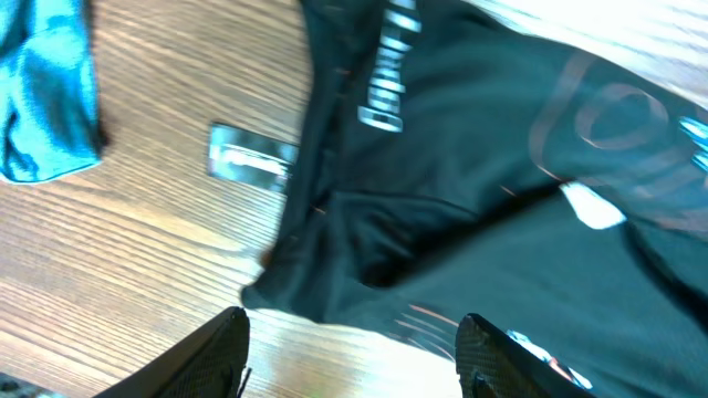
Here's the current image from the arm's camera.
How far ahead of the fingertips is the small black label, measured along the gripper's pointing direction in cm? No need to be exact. around 11 cm
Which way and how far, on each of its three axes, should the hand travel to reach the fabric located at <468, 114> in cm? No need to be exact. right 5 cm, up 4 cm and forward 8 cm
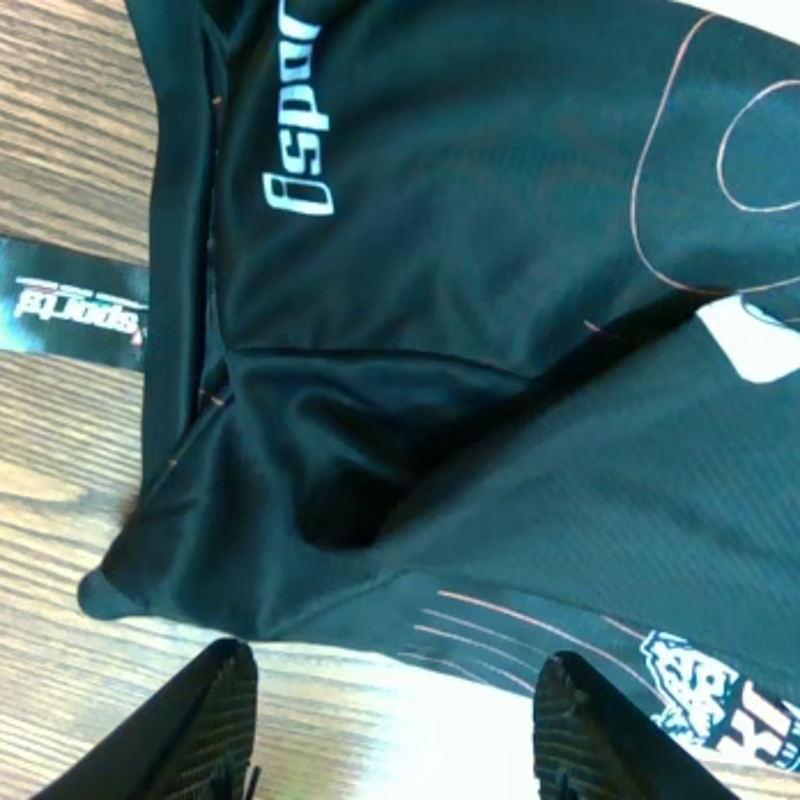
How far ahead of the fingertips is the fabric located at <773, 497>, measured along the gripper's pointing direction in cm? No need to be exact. around 8 cm
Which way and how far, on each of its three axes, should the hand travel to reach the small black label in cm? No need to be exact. left 9 cm, up 2 cm and forward 11 cm
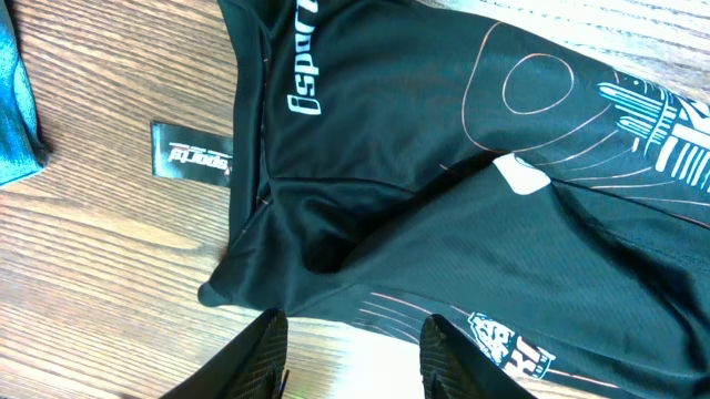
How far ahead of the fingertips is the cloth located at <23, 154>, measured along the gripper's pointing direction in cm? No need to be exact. around 10 cm
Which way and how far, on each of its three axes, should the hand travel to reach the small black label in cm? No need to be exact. left 9 cm, up 1 cm and forward 11 cm
